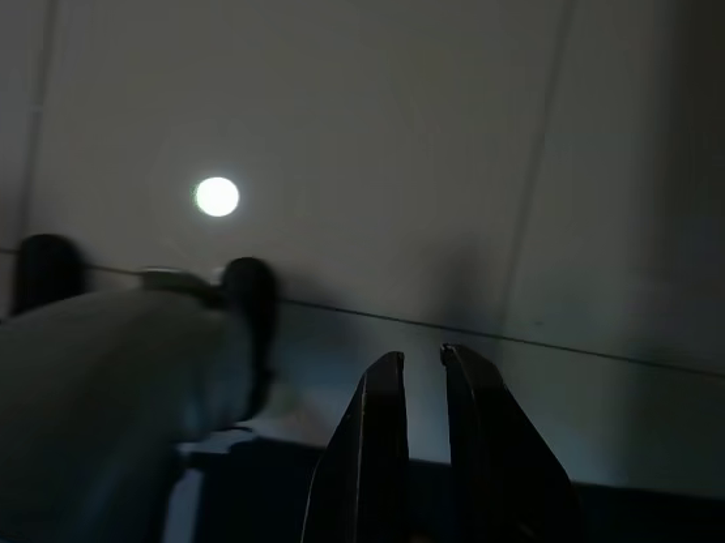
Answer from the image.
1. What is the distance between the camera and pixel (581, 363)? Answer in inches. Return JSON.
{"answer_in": 25.2}
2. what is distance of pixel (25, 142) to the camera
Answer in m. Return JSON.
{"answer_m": 0.574}
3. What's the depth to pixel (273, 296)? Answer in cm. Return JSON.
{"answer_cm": 60.8}
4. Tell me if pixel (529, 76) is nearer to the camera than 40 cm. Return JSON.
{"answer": false}
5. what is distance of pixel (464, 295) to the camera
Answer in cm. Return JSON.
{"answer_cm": 62.0}
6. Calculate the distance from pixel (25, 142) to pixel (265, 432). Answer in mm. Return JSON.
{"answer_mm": 410}
